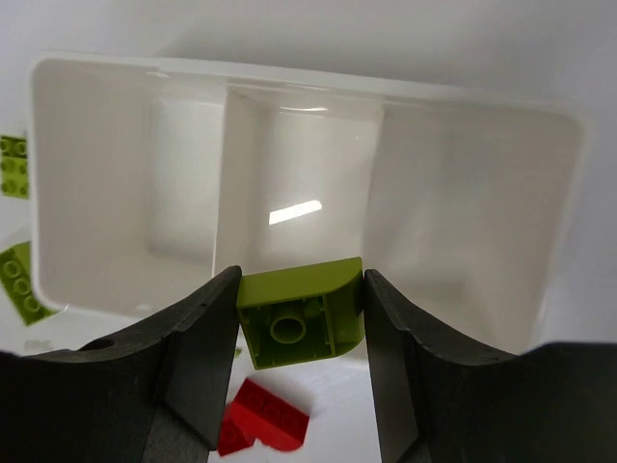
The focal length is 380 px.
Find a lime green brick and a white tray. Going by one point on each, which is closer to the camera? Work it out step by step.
Lime green brick: pixel (307, 333), depth ≈ 13.4 cm
White tray: pixel (116, 72), depth ≈ 21.4 cm
Depths: 13.4 < 21.4
Closer: lime green brick
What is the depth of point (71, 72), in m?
0.21
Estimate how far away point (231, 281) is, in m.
0.13
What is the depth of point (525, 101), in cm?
16.1
